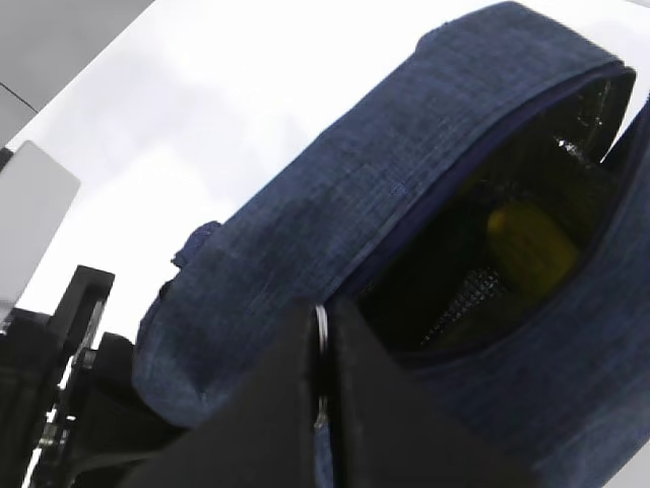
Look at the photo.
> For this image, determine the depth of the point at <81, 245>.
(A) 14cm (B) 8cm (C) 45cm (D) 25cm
(C) 45cm
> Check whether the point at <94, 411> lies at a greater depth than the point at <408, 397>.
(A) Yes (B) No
(A) Yes
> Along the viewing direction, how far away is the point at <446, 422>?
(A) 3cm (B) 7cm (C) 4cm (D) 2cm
(B) 7cm
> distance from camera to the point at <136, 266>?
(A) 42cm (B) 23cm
(A) 42cm
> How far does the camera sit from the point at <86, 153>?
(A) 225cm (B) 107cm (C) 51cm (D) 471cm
(C) 51cm
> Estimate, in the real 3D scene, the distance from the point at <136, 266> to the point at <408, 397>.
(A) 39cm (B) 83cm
(A) 39cm
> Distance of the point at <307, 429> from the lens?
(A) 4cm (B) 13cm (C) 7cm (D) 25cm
(C) 7cm
